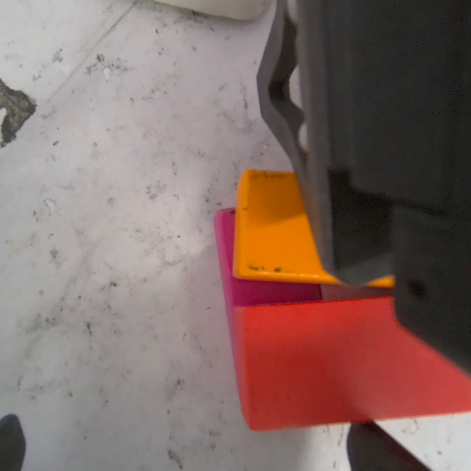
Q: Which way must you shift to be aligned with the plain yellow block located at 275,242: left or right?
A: right
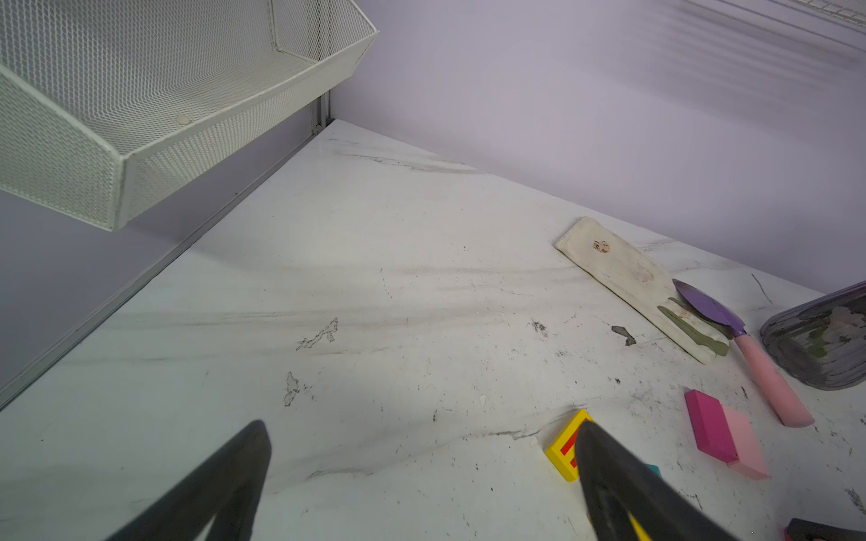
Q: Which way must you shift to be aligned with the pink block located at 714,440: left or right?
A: right
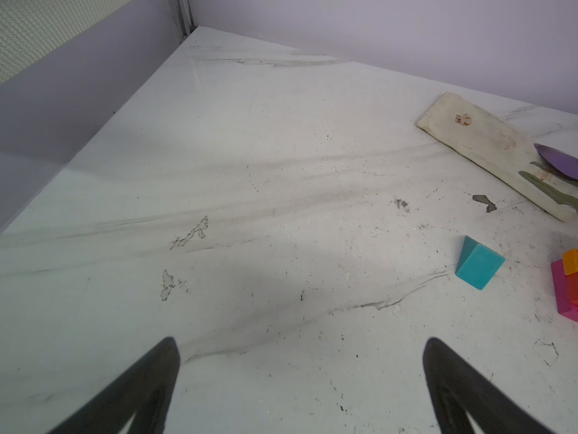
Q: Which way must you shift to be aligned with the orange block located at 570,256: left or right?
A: right
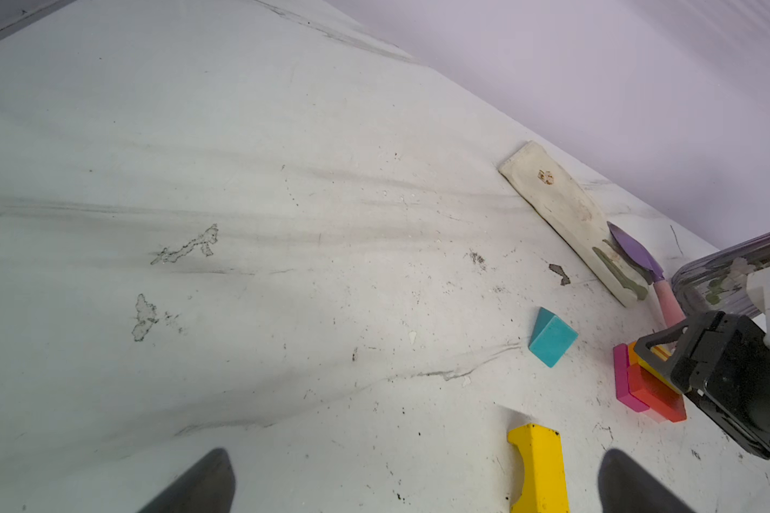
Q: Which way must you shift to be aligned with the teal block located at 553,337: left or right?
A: right
